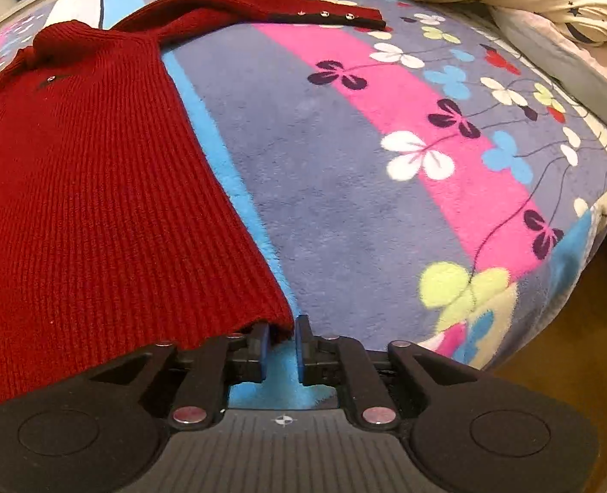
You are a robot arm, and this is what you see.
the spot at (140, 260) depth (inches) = 5.9
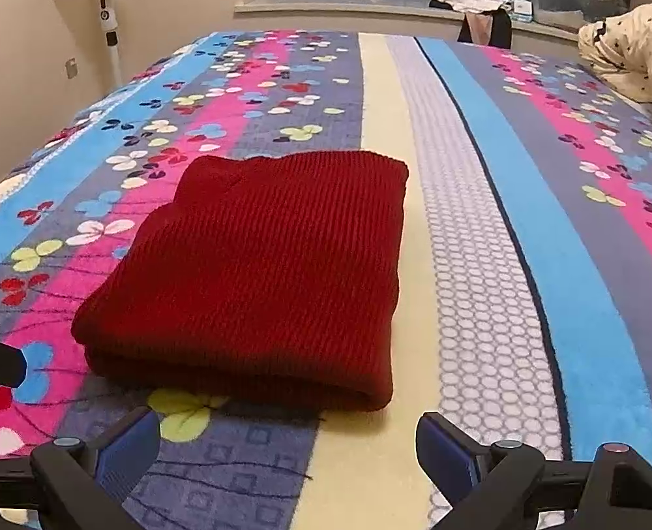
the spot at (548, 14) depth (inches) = 78.3
